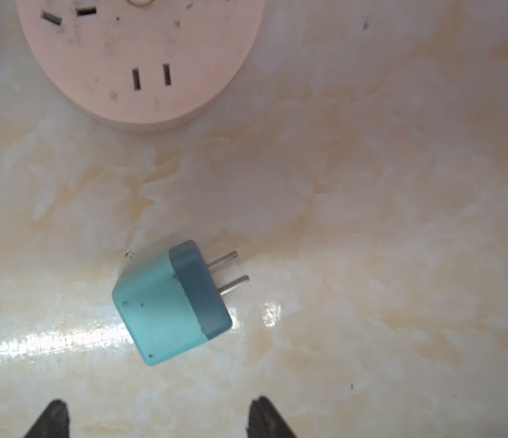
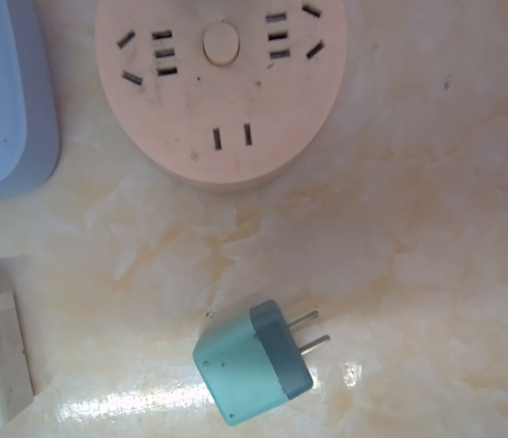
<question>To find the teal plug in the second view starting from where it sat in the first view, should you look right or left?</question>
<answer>right</answer>
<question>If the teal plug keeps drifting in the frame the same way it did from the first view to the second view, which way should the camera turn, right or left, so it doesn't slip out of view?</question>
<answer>right</answer>
